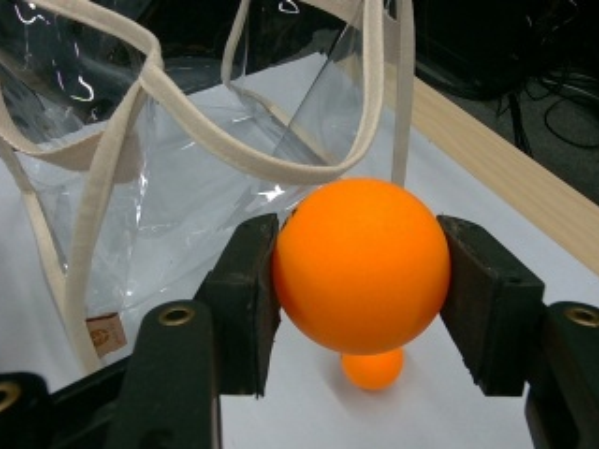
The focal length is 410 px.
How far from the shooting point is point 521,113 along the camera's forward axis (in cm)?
146.1

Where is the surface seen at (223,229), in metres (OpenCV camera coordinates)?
(-0.063, 0.004, 0.345)

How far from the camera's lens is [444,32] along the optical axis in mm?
1476

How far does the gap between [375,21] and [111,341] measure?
9.17 inches

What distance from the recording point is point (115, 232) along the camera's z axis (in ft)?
1.128

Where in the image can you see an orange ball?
(360, 264)

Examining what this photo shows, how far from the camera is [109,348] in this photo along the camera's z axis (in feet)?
0.842

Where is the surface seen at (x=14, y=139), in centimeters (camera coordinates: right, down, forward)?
(-13.7, -4.1, 20.3)

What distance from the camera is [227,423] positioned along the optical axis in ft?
0.827

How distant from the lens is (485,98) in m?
1.503

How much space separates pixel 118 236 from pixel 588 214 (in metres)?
0.433

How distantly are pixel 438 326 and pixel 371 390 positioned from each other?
6.9 cm

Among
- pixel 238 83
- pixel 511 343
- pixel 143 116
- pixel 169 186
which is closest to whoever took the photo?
pixel 511 343

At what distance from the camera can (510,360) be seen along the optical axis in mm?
69

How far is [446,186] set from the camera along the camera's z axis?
377 millimetres

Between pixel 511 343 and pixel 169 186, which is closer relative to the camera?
pixel 511 343

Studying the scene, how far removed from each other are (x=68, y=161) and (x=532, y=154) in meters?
1.457

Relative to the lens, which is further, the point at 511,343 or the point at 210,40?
the point at 210,40
